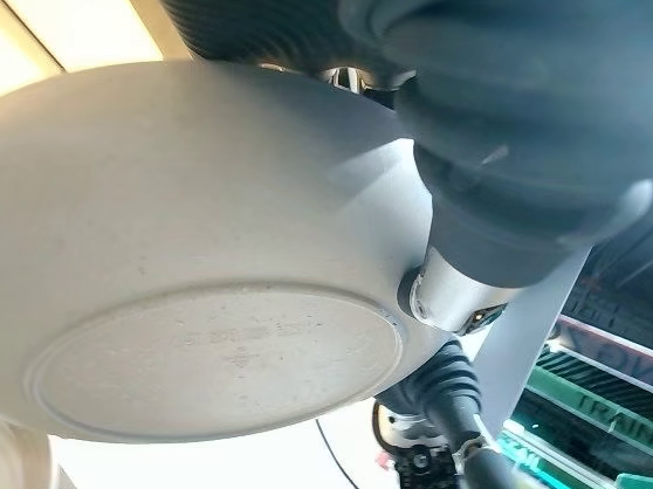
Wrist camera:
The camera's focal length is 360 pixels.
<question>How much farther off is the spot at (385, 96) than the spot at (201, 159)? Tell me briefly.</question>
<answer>My estimate is 3.7 cm.</answer>
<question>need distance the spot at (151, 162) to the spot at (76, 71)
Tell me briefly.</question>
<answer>Just about 2.4 cm.</answer>
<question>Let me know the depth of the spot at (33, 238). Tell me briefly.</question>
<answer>Looks like 7.7 cm.</answer>
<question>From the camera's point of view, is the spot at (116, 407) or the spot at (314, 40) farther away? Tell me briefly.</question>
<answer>The spot at (116, 407), by depth.</answer>
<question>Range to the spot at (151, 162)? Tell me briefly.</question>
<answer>About 7.6 cm.</answer>
